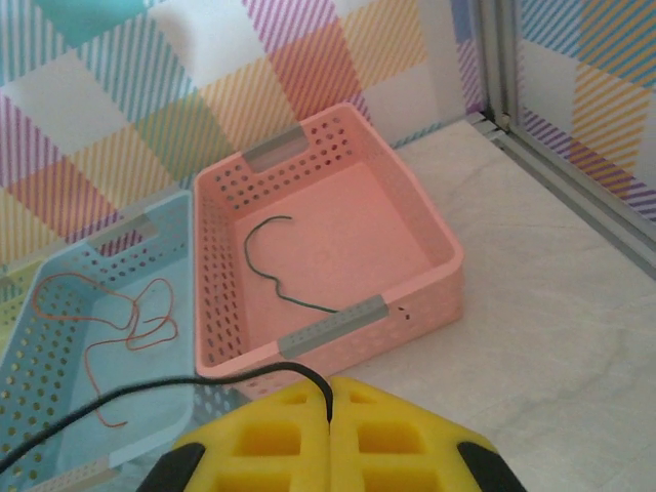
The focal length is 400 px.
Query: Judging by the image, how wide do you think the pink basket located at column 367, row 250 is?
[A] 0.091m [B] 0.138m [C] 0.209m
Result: [C] 0.209m
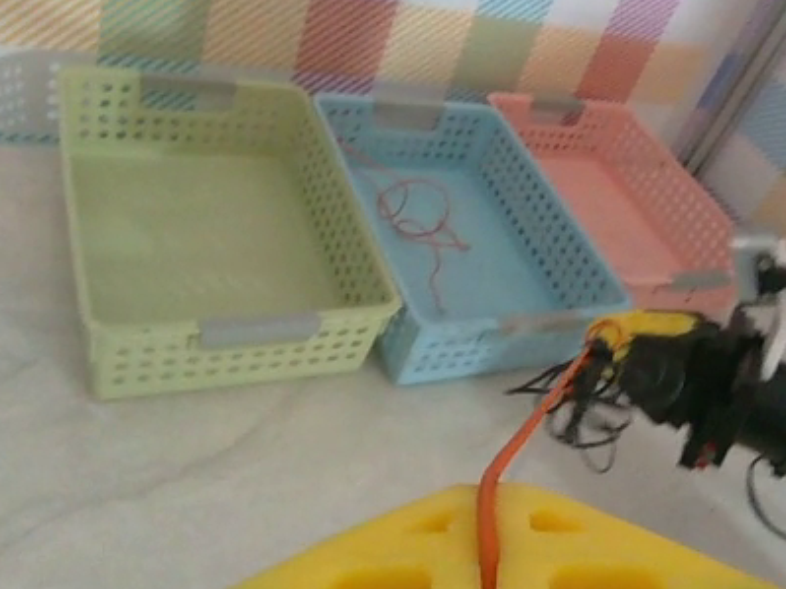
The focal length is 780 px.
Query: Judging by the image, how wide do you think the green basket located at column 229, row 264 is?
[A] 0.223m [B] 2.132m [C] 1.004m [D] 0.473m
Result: [A] 0.223m
